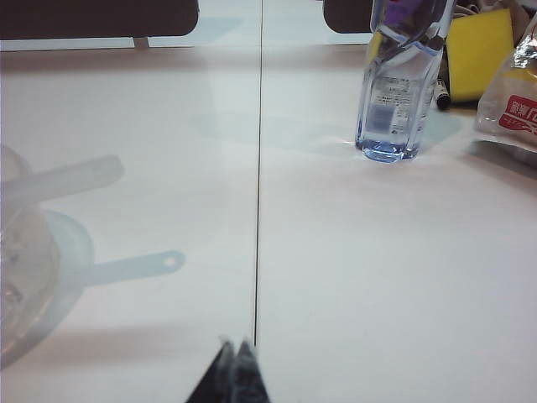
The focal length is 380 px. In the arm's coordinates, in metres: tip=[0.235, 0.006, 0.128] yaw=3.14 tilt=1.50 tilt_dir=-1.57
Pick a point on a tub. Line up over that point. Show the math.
Tub: at (17, 277)
Going straight down, the gripper lands: below the image
Offset right in the image: about -0.164 m
Offset up in the image: about 0.118 m
Image right, in the arm's axes = (cos(yaw), sin(yaw)) = (cos(3.14), sin(3.14)) = (-1.000, 0.002)
Image up, in the arm's axes = (-sin(yaw), cos(yaw)) = (-0.002, -1.000)
Move = offset right * image right + offset up * image up = -0.164 * (-1.000, 0.002) + 0.118 * (-0.002, -1.000) = (0.164, -0.118) m
New position = tip + move = (0.235, 0.006) + (0.164, -0.118) = (0.399, -0.112) m
Length of the move = sqrt(0.164^2 + (-0.118)^2) = 0.202 m
Lined up to begin with (within 0.02 m)? 0.202 >= 0.02, so no
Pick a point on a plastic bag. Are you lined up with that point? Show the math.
Plastic bag: at (512, 106)
Going straight down, the gripper lands: below the image
Offset right in the image: about 0.216 m
Offset up in the image: about 0.275 m
Image right, in the arm's axes = (cos(yaw), sin(yaw)) = (cos(3.14), sin(3.14)) = (-1.000, 0.002)
Image up, in the arm's axes = (-sin(yaw), cos(yaw)) = (-0.002, -1.000)
Move = offset right * image right + offset up * image up = 0.216 * (-1.000, 0.002) + 0.275 * (-0.002, -1.000) = (-0.217, -0.275) m
New position = tip + move = (0.235, 0.006) + (-0.217, -0.275) = (0.018, -0.269) m
Length of the move = sqrt((-0.217)^2 + (-0.275)^2) = 0.350 m
Lined up (within 0.02 m)? 0.350 >= 0.02, so no
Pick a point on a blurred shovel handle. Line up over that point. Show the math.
Blurred shovel handle: at (63, 180)
Going straight down, the gripper lands: below the image
Offset right in the image: about -0.188 m
Offset up in the image: about 0.235 m
Image right, in the arm's axes = (cos(yaw), sin(yaw)) = (cos(3.14), sin(3.14)) = (-1.000, 0.002)
Image up, in the arm's axes = (-sin(yaw), cos(yaw)) = (-0.002, -1.000)
Move = offset right * image right + offset up * image up = -0.188 * (-1.000, 0.002) + 0.235 * (-0.002, -1.000) = (0.188, -0.235) m
New position = tip + move = (0.235, 0.006) + (0.188, -0.235) = (0.423, -0.229) m
Length of the move = sqrt(0.188^2 + (-0.235)^2) = 0.301 m
Lined up to begin with (within 0.02 m)? 0.301 >= 0.02, so no
